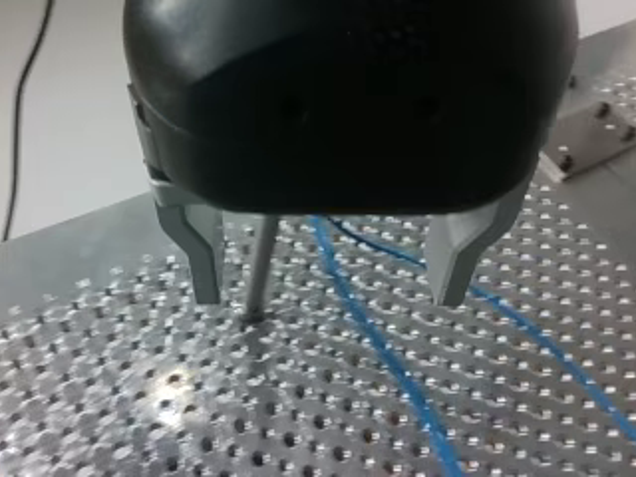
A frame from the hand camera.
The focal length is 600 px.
How far is the table @ <106, 396> from where the picture was taken (mm)? 323 mm
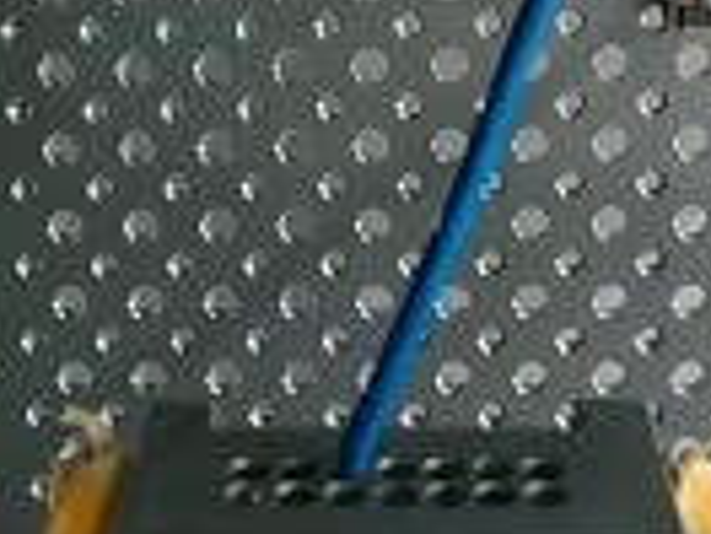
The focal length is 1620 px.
How far is the spot at pixel <298, 40> from where the picture was taken (mm)? 405 mm
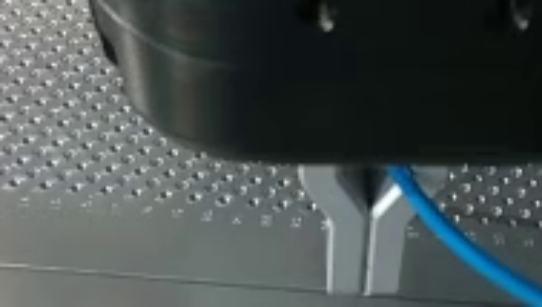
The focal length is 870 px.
How far is the spot at pixel <75, 302> from where the picture was taken (mm)? 525 mm
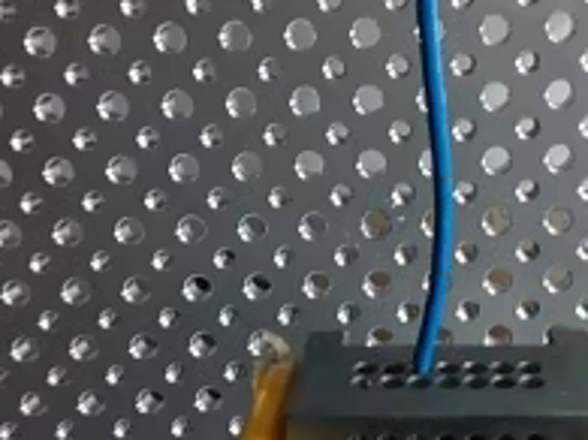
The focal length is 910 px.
How far is the grey connector @ <444, 408> from where the picture was taken (mm)? 113 mm
